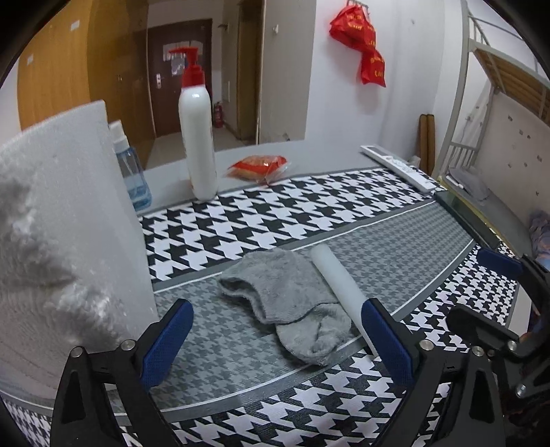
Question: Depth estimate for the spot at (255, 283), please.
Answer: 148 millimeters

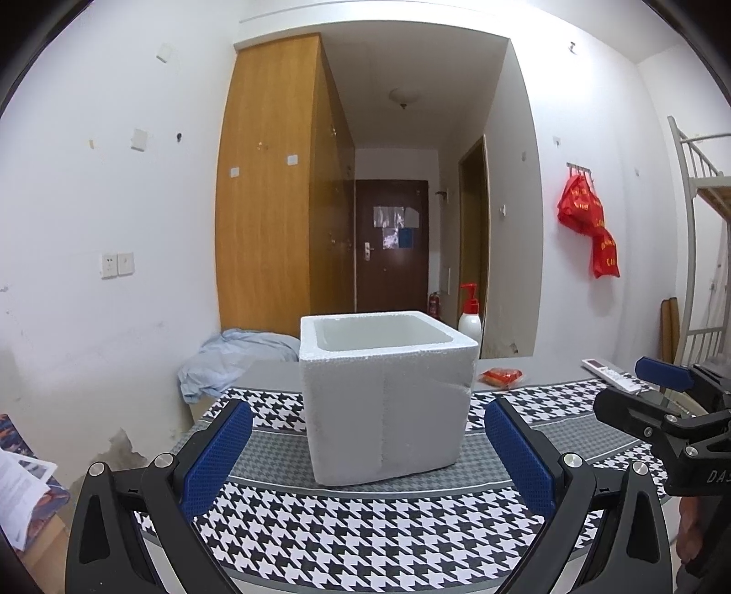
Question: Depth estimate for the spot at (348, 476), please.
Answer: 273 millimeters

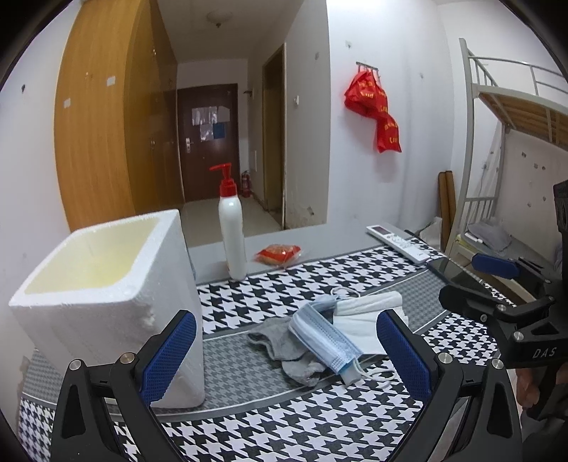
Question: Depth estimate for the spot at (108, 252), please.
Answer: 222 millimeters

